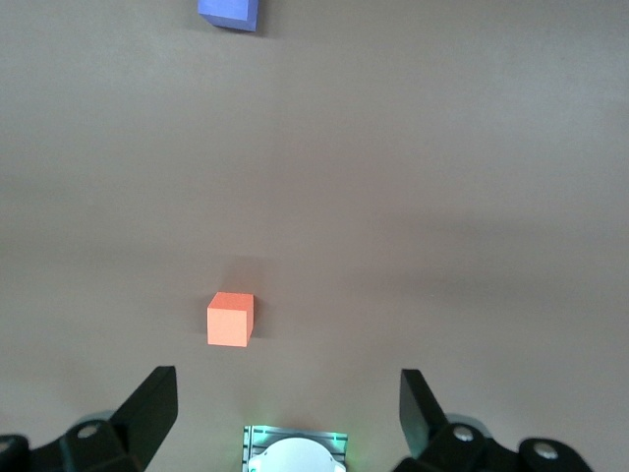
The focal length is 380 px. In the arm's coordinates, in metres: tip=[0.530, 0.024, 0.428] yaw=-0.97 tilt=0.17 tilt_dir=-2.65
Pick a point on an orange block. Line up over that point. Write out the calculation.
Orange block: pixel (230, 320)
Going straight down, the gripper lands at: (311, 197)
Error right in the picture ≈ -0.127 m
Error up in the picture ≈ -0.180 m
Picture right, in the arm's axes = (cos(yaw), sin(yaw)) = (cos(-0.97), sin(-0.97)) = (0.565, -0.825)
Picture up, in the arm's axes = (-sin(yaw), cos(yaw)) = (0.825, 0.565)
Move = error right × picture right + error up × picture up = -0.127 × (0.565, -0.825) + (-0.180) × (0.825, 0.565) = (-0.220, 0.003) m
Goal = tip + move = (0.530, 0.024) + (-0.220, 0.003) = (0.310, 0.027) m
Length of the move = √((-0.220)² + 0.003²) = 0.220 m
Lined up before moving (within 0.02 m)? 0.220 ≥ 0.02, so no
